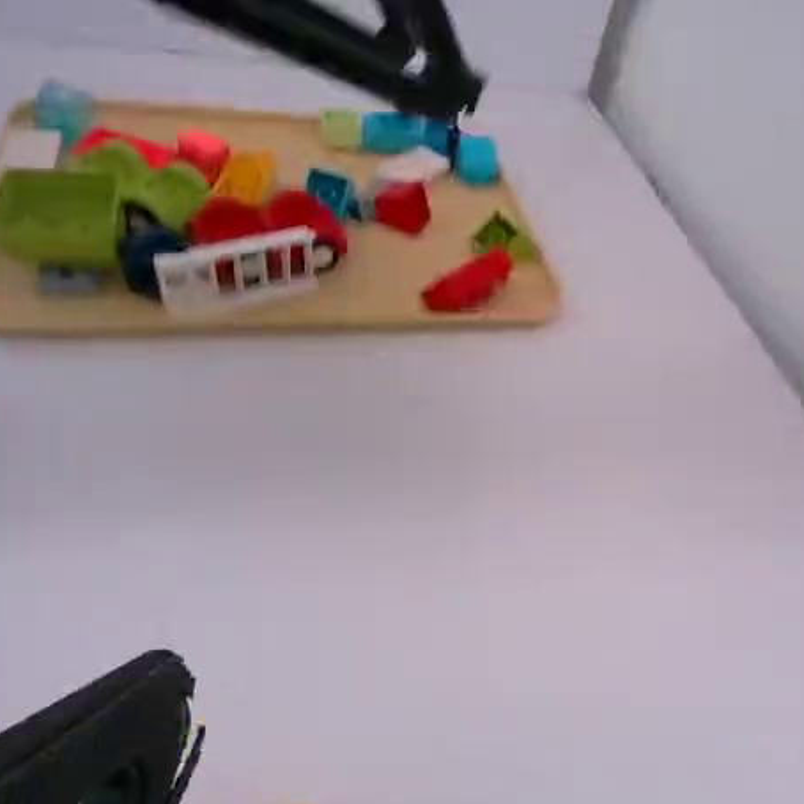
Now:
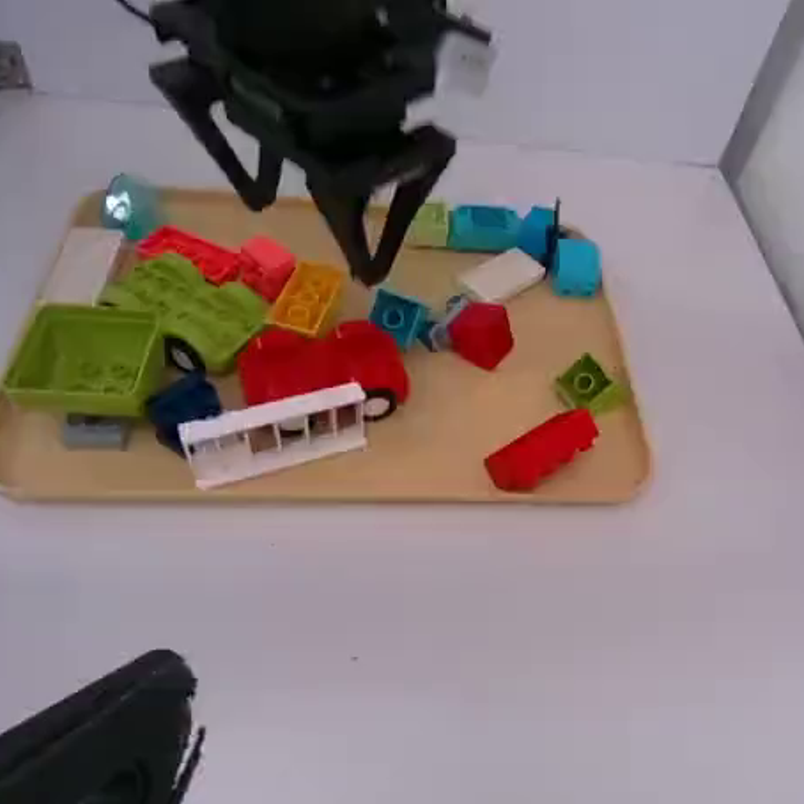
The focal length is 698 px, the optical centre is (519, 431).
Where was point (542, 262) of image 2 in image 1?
[447, 156]
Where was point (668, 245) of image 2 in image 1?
[553, 149]
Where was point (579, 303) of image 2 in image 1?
[483, 190]
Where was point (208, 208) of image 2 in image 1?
[135, 116]
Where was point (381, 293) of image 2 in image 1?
[312, 170]
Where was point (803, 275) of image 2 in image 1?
[668, 169]
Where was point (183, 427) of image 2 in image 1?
[156, 258]
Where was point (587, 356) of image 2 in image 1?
[496, 213]
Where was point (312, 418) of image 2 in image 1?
[269, 259]
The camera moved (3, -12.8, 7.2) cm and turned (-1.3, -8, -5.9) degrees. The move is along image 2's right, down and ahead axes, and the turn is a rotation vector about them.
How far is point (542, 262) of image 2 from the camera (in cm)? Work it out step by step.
Match in image 1: (447, 156)
Lens distortion: small
With the camera's turn undone = (447, 156) rotated by (1.3, 8, 5.9) degrees = (574, 137)
Disparity in y = 137 - 262 = -125 px
Pixels from centre = 137 - 431 = -294 px
Depth = (focal length · move down - pixels from centre · move ahead) / disparity = (698 · (-12.8) - (-294) · 7.2) / (-125) = (-8934.4 - (-2116.8)) / (-125) = -6817.6 / (-125) = 54.5 cm
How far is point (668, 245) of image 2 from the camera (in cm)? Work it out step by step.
Match in image 1: (553, 149)
Lens distortion: small
With the camera's turn undone = (553, 149) rotated by (1.3, 8, 5.9) degrees = (683, 135)
Disparity in y = 135 - 245 = -110 px
Pixels from centre = 135 - 431 = -296 px
Depth = (focal length · move down - pixels from centre · move ahead) / disparity = (698 · (-12.8) - (-296) · 7.2) / (-110) = (-8934.4 - (-2131.2)) / (-110) = -6803.2 / (-110) = 61.8 cm
